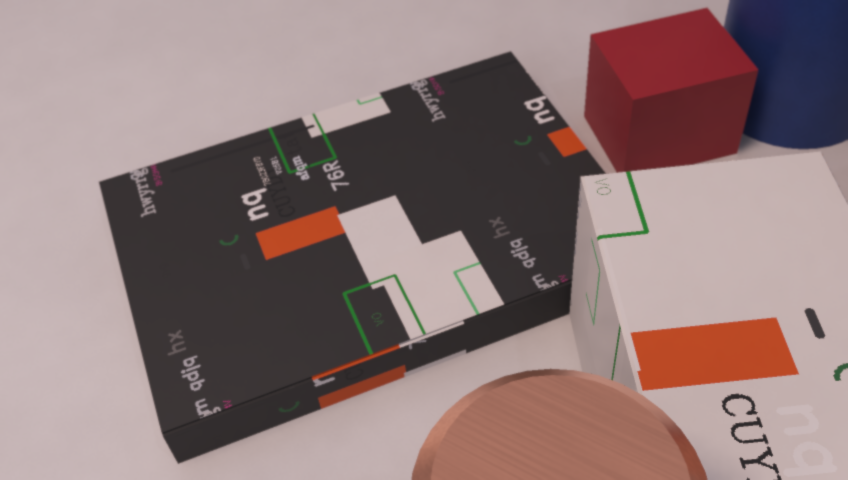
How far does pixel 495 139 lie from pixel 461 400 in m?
0.220

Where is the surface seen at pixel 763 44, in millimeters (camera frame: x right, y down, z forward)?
(133, -77, 372)

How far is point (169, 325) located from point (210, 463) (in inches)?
2.01

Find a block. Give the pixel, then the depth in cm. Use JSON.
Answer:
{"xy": [668, 92], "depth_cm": 36.2}

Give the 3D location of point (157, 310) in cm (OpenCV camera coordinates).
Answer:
(-9.6, 2.5, 34.1)

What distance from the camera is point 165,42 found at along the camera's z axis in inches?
18.83

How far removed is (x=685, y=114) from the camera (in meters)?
0.373

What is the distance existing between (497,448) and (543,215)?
197 mm

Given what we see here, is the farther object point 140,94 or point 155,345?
point 140,94

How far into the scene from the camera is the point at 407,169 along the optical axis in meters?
0.379

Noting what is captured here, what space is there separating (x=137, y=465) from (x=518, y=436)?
0.195m

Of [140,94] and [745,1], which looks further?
[140,94]

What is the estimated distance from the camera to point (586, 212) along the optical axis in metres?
0.292

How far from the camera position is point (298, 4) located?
49.2 cm

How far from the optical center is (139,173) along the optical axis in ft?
1.274

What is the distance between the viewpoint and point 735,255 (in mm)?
270

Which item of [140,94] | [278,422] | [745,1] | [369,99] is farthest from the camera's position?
[140,94]

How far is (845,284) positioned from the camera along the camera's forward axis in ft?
0.854
